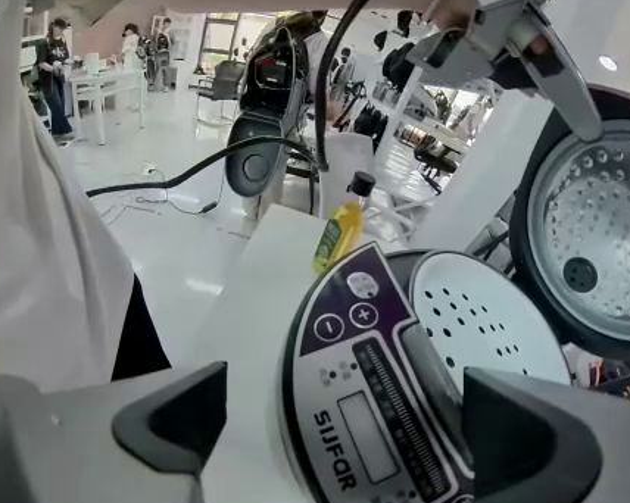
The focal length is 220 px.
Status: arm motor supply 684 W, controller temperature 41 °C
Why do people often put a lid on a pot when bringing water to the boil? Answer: A lid traps heat and steam, so the water boils sooner and less energy is wasted.
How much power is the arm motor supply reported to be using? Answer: The arm motor supply is reported at 684 W.
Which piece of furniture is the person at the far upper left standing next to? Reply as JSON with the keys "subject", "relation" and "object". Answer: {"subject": "person", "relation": "next to", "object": "white table"}
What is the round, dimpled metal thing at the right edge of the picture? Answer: The underside of an open lid
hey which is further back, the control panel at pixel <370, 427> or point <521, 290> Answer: point <521, 290>
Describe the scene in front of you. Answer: You are close to a kitchen appliance with a dark front panel, buttons and a small display, standing on a white surface with a bottle of yellow liquid behind it. Your two dark-tipped gripper fingers reach in from the bottom of the view. Beyond is a bright room with a shiny white floor, tables, chairs, cables and a few people in the background.
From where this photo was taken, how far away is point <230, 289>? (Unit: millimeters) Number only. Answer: 360
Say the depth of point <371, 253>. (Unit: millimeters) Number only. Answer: 154
